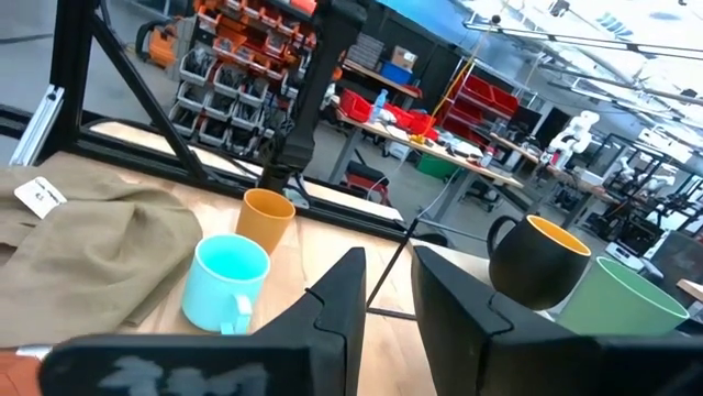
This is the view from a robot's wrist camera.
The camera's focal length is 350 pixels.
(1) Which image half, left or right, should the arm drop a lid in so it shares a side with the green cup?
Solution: right
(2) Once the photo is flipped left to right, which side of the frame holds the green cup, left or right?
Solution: left
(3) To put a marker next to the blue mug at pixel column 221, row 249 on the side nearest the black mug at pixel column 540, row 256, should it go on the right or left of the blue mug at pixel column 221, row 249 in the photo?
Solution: right
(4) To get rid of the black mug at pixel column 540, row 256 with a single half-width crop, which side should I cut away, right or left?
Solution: right
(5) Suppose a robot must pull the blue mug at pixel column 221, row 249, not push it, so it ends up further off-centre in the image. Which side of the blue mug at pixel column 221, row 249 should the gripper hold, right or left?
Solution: left
